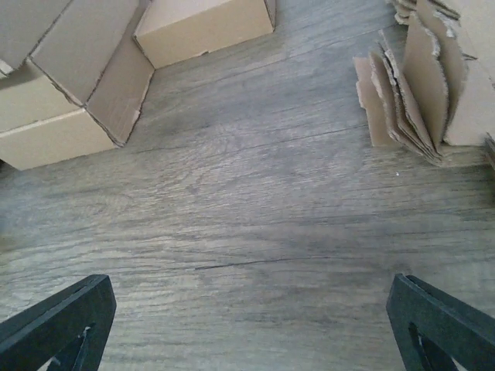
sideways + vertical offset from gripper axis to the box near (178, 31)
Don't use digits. ninety-four millimetres to the left; eighty-eight millimetres up
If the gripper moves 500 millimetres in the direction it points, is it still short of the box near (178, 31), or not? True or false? false
